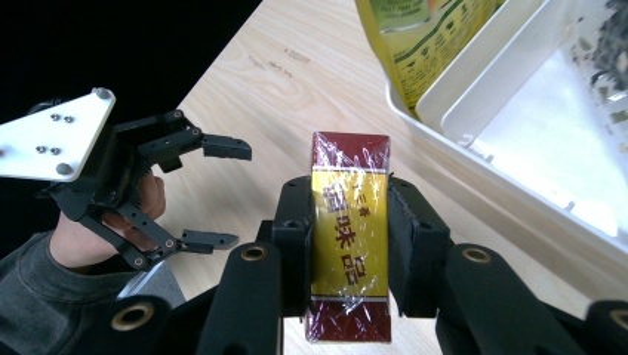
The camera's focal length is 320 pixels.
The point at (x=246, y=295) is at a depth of six centimetres.
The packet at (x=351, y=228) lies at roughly nine centimetres from the camera.
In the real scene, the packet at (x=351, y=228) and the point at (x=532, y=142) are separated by twenty-one centimetres, point to point.
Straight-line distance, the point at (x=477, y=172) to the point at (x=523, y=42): nine centimetres.
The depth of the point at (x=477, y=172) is twenty-four centimetres.
